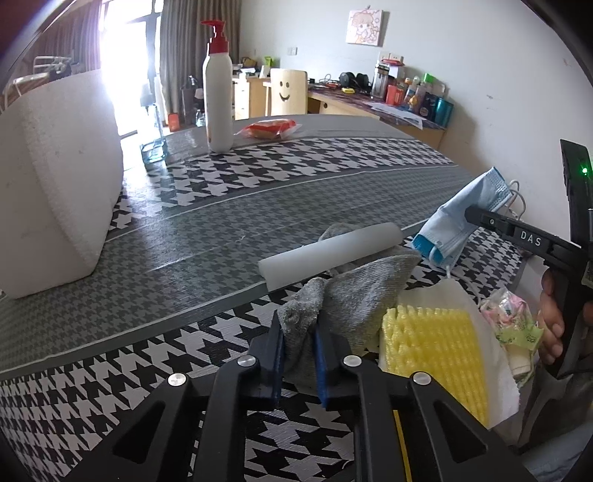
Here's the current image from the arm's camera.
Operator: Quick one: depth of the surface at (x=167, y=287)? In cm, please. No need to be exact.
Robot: 14
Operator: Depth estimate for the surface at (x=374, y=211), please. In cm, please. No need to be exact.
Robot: 22
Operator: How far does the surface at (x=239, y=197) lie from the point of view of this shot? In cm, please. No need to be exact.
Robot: 21
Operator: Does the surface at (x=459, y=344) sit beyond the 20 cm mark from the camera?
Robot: Nope
